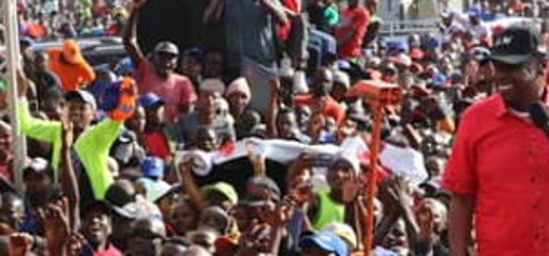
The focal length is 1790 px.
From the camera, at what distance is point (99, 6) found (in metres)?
39.3

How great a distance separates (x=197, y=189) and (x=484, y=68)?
2.29m

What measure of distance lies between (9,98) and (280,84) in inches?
155

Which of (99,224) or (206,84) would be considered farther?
(206,84)

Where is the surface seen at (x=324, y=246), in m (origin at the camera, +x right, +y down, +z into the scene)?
(0.21, 0.49, 7.46)

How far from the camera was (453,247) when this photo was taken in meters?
5.69

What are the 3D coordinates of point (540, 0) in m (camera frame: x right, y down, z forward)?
(5.19, -2.48, 34.68)

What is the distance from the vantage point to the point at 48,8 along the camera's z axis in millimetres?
37898

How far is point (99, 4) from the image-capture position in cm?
3996

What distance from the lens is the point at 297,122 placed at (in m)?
12.5

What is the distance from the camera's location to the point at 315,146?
34.6 ft

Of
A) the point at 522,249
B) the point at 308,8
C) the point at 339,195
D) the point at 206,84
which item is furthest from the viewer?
the point at 308,8

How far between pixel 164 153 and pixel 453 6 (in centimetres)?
1691

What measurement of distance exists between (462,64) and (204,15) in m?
5.12

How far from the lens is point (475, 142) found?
5625 mm

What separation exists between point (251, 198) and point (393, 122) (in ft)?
12.2

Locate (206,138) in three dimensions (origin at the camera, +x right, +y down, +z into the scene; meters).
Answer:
(-0.41, 0.07, 10.91)

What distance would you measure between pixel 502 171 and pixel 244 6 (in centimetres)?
837

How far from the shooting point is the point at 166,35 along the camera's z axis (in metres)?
14.7

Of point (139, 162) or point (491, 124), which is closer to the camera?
point (491, 124)

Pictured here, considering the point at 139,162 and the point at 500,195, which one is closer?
the point at 500,195

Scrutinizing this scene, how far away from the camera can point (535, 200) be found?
217 inches

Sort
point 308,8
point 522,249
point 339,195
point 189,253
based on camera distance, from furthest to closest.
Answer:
point 308,8
point 339,195
point 189,253
point 522,249
